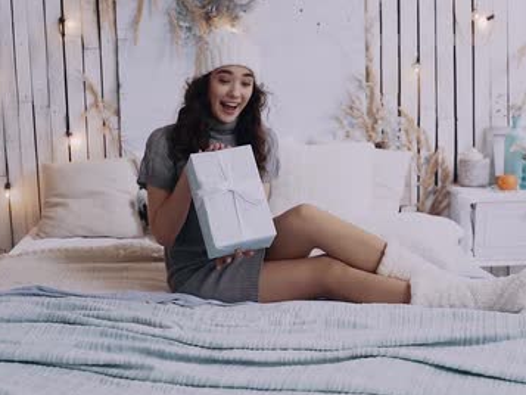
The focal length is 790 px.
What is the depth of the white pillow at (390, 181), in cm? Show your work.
Opposite edges: (392, 150), (390, 214)
Physical size ≈ 26.2 cm
Size in the image = √((392 − 390)² + (214 − 150)²) = 64 px
Depth = focal length × physical size ÷ size in the image = 790 × 26.2 ÷ 64 = 323.4 cm
